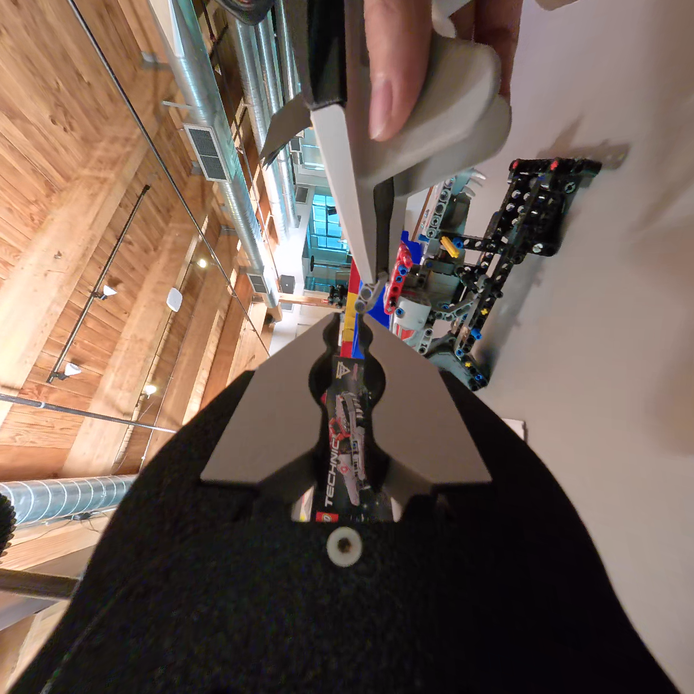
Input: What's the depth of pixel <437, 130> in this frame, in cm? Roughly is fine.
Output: 9
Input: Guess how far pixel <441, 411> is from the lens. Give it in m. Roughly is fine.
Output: 0.08
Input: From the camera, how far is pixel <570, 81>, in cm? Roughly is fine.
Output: 18
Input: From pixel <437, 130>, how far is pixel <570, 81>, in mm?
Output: 169
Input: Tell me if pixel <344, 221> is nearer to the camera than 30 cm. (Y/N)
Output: Y
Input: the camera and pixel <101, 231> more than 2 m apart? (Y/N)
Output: Y
